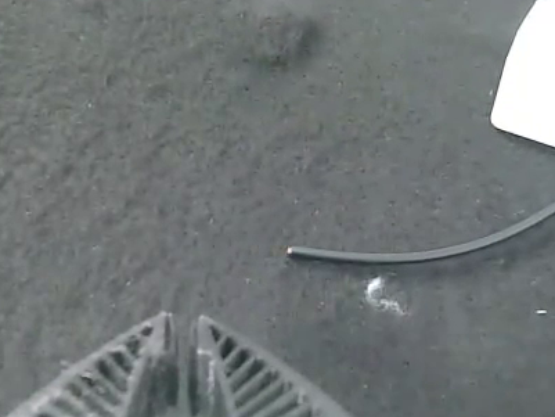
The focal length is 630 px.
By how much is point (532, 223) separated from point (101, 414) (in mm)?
147

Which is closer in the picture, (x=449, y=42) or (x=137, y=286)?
(x=137, y=286)

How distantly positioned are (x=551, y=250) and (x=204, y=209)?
10.4 centimetres

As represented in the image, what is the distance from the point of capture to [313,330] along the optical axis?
0.179 m

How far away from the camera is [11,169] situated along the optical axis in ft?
0.637

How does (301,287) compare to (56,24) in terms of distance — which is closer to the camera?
(301,287)

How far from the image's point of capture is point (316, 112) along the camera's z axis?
0.691 ft

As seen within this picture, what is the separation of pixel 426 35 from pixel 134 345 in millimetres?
157

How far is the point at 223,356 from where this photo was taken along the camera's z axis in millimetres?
125

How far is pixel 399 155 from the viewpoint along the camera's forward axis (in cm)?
20.6

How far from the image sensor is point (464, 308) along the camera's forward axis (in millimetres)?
185

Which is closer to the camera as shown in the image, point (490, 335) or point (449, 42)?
point (490, 335)

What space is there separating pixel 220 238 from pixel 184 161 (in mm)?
29

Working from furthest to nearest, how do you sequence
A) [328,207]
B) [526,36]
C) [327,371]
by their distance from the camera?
[526,36], [328,207], [327,371]

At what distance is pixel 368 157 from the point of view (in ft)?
0.672

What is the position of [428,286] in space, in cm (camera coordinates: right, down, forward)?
(4.4, 2.3, 18.7)

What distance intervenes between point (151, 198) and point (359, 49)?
0.090 m

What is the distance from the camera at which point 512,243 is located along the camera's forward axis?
19.5 cm

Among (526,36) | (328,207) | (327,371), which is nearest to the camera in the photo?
(327,371)

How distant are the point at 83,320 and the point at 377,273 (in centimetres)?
8.7

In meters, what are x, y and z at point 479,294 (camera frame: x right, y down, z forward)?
(0.058, 0.025, 0.187)

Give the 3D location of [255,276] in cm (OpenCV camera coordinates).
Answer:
(-0.7, 2.0, 18.5)

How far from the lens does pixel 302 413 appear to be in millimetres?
104
